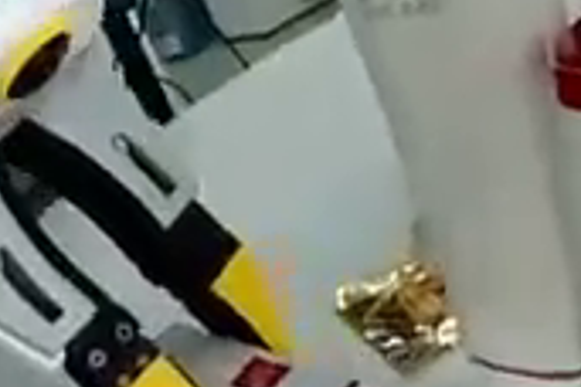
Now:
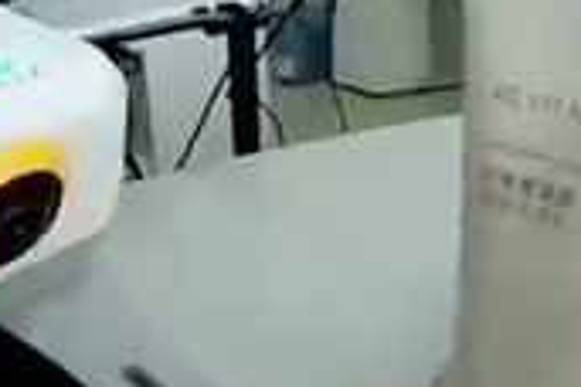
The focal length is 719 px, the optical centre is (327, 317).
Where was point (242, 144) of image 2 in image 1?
[159, 120]
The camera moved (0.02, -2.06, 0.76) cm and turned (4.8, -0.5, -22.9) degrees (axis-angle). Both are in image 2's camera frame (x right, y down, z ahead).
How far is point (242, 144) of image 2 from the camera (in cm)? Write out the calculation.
In image 1: (159, 120)
Lens distortion: too large to triangulate
Depth by eye ≈ 85.8 cm
